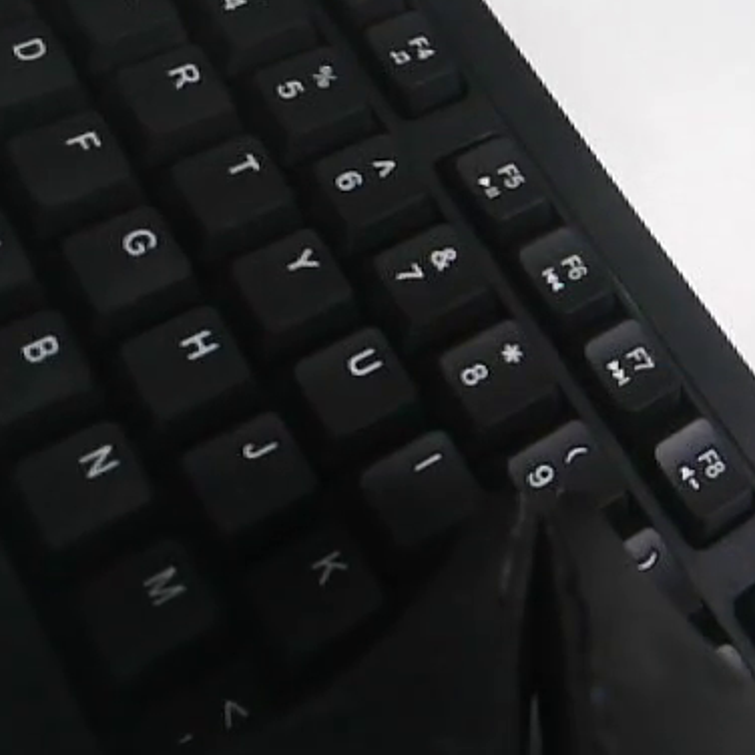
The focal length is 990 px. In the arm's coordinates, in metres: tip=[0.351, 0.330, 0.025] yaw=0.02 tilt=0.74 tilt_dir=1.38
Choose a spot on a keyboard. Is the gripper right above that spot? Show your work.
Keyboard: pixel (185, 199)
Going straight down, the gripper lands at: (506, 630)
Gap right in the image ≈ -0.051 m
Gap up in the image ≈ 0.062 m
Image right, in the arm's axes = (cos(yaw), sin(yaw)) = (cos(0.02), sin(0.02)) = (1.000, 0.020)
Image up, in the arm's axes = (-sin(yaw), cos(yaw)) = (-0.020, 1.000)
Move = gap right × image right + gap up × image up = -0.051 × (1.000, 0.020) + 0.062 × (-0.020, 1.000) = (-0.052, 0.061) m
Goal = tip + move = (0.351, 0.330) + (-0.052, 0.061) = (0.299, 0.391) m
Distance to move = √((-0.052)² + 0.061²) = 0.080 m
Lined up (within 0.02 m)? 0.080 ≥ 0.02, so no
